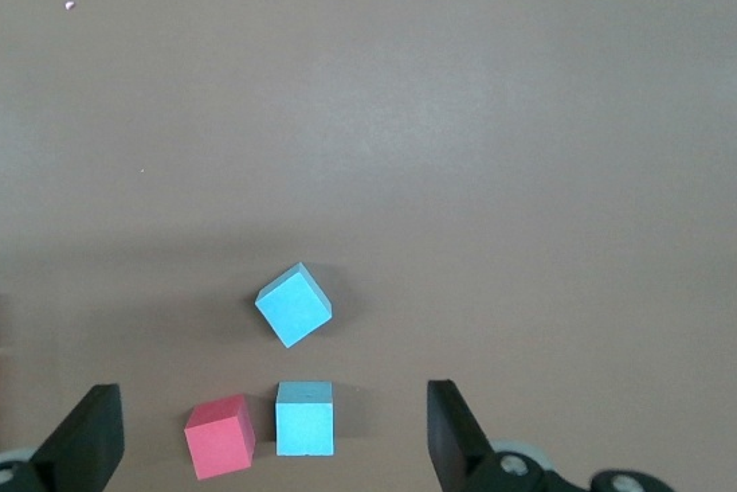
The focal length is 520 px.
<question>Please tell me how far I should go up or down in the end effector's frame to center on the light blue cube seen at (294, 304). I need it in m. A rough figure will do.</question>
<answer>down 0.09 m</answer>
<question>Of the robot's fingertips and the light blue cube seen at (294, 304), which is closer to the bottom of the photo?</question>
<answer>the robot's fingertips</answer>
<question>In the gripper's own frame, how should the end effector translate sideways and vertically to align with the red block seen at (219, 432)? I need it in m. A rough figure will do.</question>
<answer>left 0.08 m, then down 0.23 m</answer>
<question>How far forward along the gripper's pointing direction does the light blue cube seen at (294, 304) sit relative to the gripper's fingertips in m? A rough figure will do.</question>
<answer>about 0.38 m</answer>
